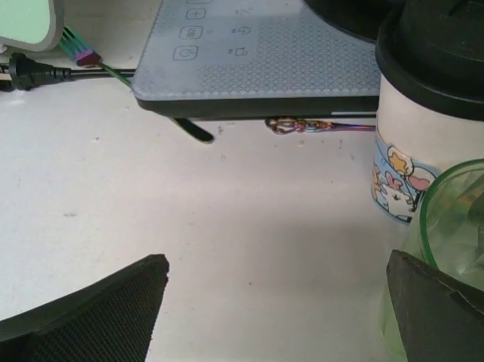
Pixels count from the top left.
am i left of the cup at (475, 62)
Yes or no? Yes
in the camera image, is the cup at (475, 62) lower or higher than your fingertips Higher
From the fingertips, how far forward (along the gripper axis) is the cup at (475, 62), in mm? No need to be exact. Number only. 59
